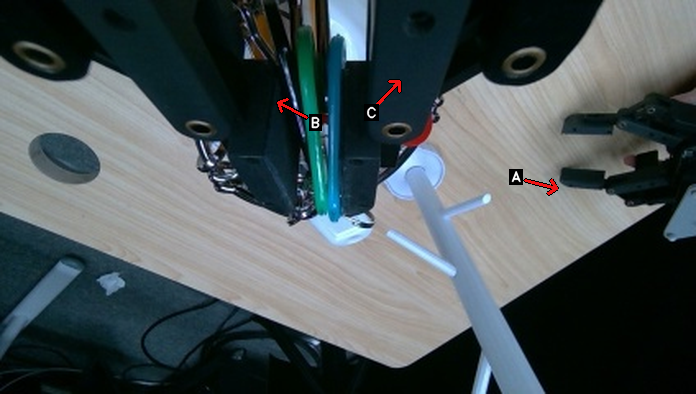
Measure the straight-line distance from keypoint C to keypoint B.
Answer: 0.033 m
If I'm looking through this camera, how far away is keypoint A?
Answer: 0.402 m
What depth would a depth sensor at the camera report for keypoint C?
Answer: 0.059 m
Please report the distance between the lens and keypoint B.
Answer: 0.081 m
